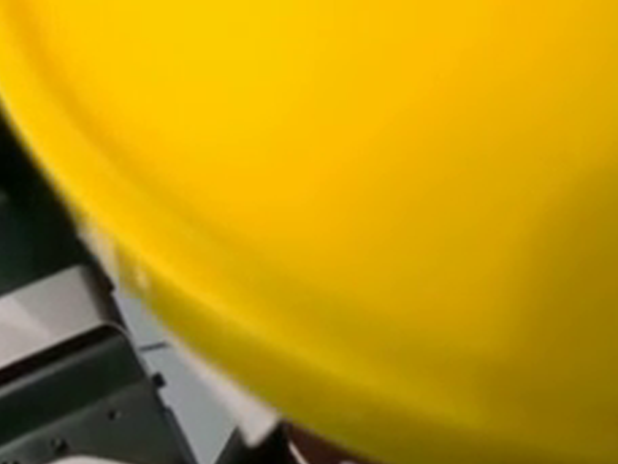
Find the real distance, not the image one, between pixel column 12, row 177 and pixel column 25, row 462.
209 millimetres
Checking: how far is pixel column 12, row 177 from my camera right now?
About 664 millimetres.
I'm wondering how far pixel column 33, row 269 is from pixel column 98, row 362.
Just about 82 millimetres.
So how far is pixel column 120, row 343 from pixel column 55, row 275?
Roughly 67 millimetres in a straight line.
